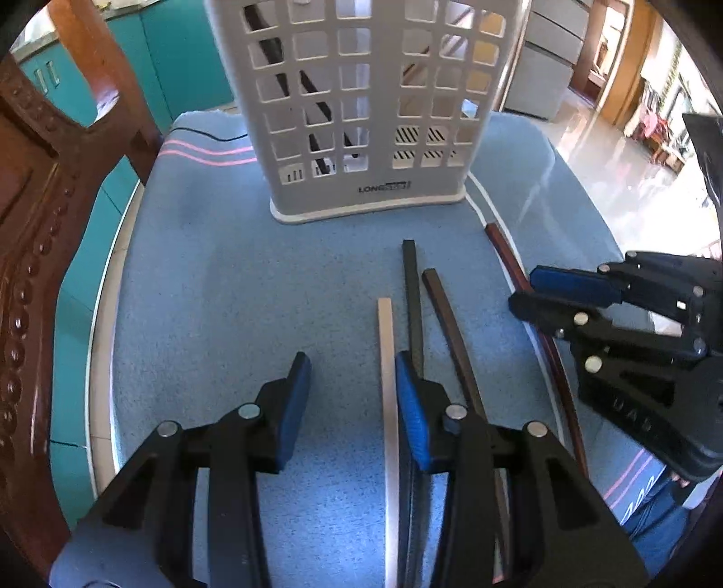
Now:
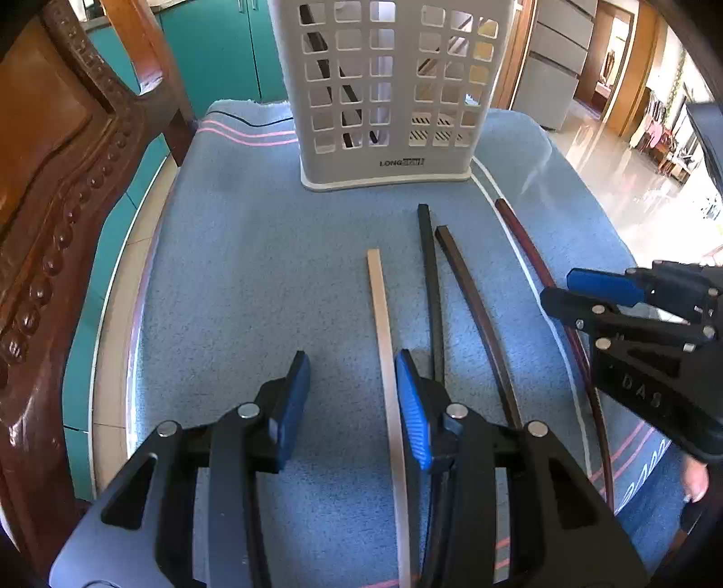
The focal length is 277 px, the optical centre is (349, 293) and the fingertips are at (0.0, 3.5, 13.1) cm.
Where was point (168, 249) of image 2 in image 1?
[136, 286]
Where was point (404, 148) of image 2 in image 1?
[386, 171]
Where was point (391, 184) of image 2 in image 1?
[371, 212]
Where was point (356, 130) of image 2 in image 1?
[328, 155]
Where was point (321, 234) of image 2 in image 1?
[293, 275]
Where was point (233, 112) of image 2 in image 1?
[199, 127]
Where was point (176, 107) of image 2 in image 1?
[135, 129]
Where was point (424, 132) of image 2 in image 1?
[410, 152]
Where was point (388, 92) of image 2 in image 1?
[365, 108]
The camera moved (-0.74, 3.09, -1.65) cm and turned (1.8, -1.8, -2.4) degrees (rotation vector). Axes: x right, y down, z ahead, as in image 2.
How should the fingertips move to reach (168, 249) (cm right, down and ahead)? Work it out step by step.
In image 1: (136, 286)
Lens distortion: too large to triangulate
Depth by eye ≈ 15.4 cm
Right of the camera ≈ -12.0 cm
Down from the camera ≈ -2.9 cm
Offset = (right, down, depth) - fingertips = (-12.0, -2.9, 15.4) - (0.0, 3.5, 13.1) = (-12.0, -6.4, 2.3) cm
Between the fingers? no
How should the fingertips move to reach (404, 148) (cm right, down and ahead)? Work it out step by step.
In image 1: (386, 171)
Lens distortion: too large to triangulate
Depth by eye ≈ 15.0 cm
Right of the camera ≈ 3.3 cm
Down from the camera ≈ -8.8 cm
Offset = (right, down, depth) - fingertips = (3.3, -8.8, 15.0) - (0.0, 3.5, 13.1) = (3.3, -12.3, 1.9) cm
Between the fingers? no
